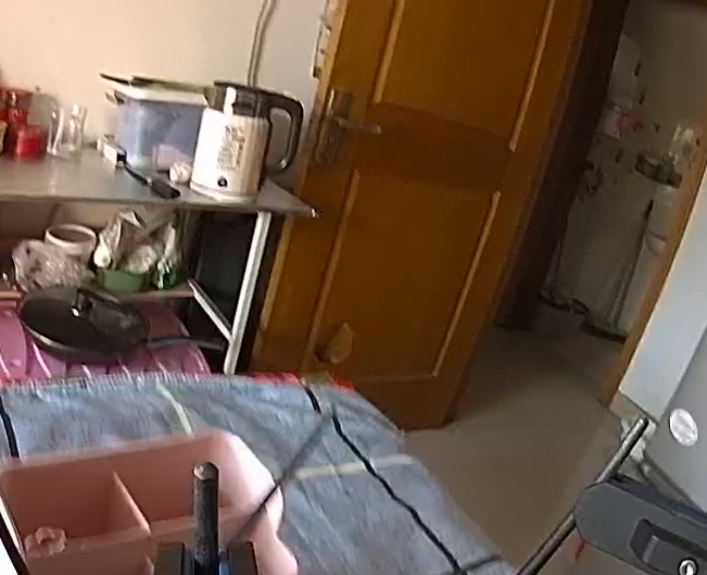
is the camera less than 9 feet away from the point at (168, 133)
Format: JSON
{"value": true}

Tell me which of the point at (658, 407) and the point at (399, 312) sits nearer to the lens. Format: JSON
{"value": "point at (399, 312)"}

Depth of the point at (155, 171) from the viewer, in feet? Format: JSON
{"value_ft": 4.7}

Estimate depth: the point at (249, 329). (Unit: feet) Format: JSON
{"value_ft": 5.4}

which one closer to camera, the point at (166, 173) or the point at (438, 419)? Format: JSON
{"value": "point at (166, 173)"}

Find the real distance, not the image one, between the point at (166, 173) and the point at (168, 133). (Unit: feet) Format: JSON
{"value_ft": 0.3}

